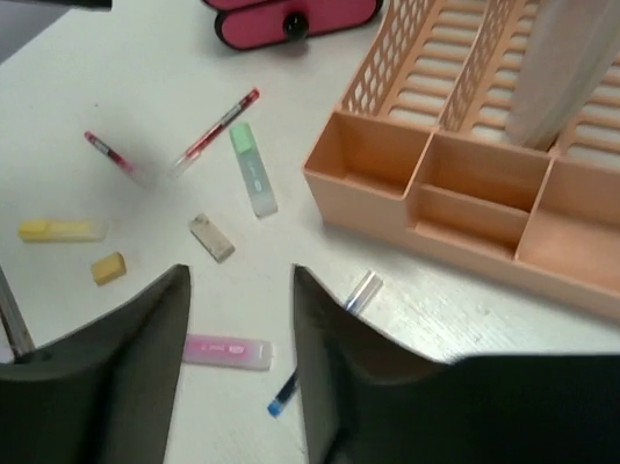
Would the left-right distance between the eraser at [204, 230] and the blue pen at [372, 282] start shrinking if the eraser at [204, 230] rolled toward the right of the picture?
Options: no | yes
yes
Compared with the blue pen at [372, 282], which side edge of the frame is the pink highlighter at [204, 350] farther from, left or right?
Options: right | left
right
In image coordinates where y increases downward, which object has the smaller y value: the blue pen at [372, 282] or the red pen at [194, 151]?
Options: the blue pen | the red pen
the red pen
